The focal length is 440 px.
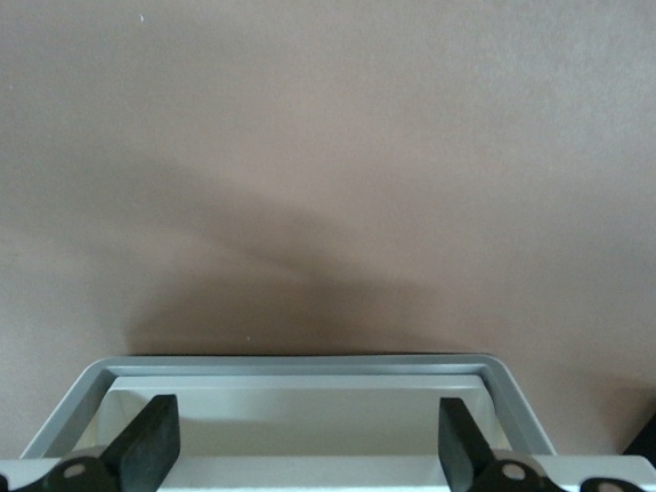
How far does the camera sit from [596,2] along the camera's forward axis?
0.712 ft

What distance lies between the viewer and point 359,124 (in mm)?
246

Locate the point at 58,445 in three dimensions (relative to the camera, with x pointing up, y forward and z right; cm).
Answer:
(-11.1, 24.4, -14.9)

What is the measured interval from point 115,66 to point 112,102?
19 millimetres

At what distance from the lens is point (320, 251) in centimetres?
27.8

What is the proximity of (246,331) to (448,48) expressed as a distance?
214 millimetres

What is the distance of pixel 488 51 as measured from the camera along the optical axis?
22.8cm

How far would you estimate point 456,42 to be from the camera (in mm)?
227

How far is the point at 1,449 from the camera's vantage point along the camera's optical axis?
36.1 cm

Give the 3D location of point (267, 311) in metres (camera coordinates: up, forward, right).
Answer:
(-0.044, 0.298, -0.041)

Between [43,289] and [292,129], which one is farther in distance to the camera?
[43,289]

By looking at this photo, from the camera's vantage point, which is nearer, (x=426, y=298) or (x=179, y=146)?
(x=179, y=146)

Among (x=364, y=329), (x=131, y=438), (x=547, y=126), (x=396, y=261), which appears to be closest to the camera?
(x=131, y=438)

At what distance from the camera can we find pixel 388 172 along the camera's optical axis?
0.840 ft

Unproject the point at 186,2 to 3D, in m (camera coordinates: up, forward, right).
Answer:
(0.122, 0.224, -0.071)

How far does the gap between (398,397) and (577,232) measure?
155mm

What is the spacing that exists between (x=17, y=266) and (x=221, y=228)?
140 millimetres

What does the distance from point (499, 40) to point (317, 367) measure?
0.221 metres

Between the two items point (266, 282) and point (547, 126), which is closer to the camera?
point (547, 126)

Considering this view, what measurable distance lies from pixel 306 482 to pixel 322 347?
16.2cm

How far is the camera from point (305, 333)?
0.304 metres

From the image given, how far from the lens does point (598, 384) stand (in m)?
0.314

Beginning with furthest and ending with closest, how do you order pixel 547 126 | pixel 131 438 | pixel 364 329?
pixel 364 329 > pixel 547 126 > pixel 131 438
